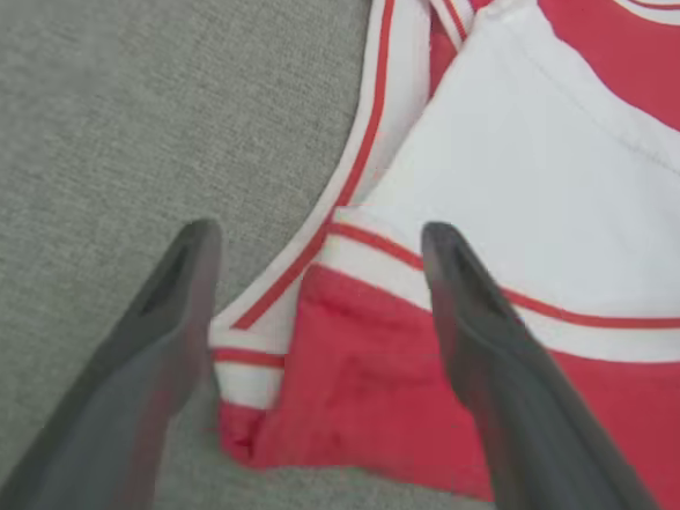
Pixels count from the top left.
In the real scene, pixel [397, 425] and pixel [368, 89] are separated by 100 mm, point to point.
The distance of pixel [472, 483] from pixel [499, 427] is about 90 mm.
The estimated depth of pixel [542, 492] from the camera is 66 mm.
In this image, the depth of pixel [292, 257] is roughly 154 mm.
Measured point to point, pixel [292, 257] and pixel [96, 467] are 91 mm apart.
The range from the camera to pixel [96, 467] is 67 mm.
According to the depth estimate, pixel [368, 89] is 176 mm from the camera.
